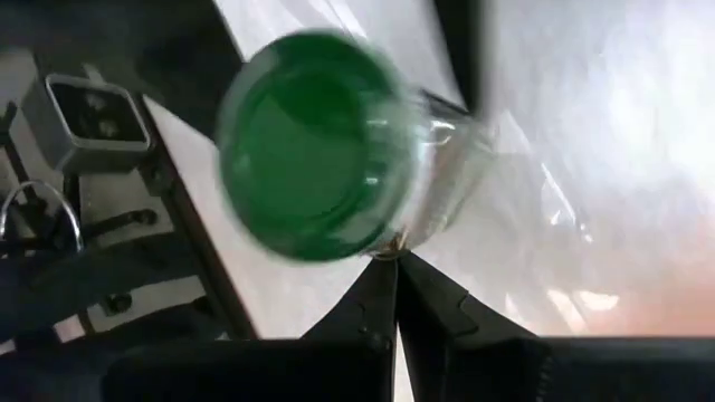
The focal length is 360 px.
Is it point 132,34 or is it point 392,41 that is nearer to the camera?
point 132,34

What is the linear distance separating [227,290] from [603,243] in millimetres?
203

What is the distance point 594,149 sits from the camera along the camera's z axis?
0.156 meters

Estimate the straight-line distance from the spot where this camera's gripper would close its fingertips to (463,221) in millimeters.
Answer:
79

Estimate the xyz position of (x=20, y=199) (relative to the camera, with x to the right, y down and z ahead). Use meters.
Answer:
(-1.326, -0.014, 1.394)

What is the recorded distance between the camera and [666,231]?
15.0cm

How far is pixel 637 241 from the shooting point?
15.4cm

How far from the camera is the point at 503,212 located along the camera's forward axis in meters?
0.170

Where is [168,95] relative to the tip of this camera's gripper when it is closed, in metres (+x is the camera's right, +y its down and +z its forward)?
(-0.071, -0.052, 0.002)

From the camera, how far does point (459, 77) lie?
88mm

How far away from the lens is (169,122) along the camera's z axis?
230mm

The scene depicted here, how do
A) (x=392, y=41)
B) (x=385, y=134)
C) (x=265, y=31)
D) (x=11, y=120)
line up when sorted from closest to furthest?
1. (x=385, y=134)
2. (x=392, y=41)
3. (x=265, y=31)
4. (x=11, y=120)

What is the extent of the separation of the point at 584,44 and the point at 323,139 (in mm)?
140

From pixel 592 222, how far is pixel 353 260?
115 millimetres

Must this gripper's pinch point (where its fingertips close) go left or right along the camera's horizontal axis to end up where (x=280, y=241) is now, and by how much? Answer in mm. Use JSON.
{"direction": "left", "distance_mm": 28}

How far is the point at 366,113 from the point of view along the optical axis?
74 mm

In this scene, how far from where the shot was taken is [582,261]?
16.1 cm

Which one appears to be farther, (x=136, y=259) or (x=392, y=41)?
(x=136, y=259)

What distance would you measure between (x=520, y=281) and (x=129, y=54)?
0.571 feet

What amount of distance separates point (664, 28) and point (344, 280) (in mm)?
181

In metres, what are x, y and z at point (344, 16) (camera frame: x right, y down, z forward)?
(-0.010, -0.097, 0.188)

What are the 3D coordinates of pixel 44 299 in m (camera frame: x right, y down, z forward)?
(-0.649, 0.197, 0.732)

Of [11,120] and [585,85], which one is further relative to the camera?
[11,120]

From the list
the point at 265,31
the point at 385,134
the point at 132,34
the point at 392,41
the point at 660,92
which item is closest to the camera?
the point at 385,134

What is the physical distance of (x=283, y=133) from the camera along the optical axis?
80 mm

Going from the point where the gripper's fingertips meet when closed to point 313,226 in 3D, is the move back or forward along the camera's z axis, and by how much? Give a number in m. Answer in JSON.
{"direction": "back", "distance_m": 0.031}

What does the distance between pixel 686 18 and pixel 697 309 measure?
11.8 centimetres
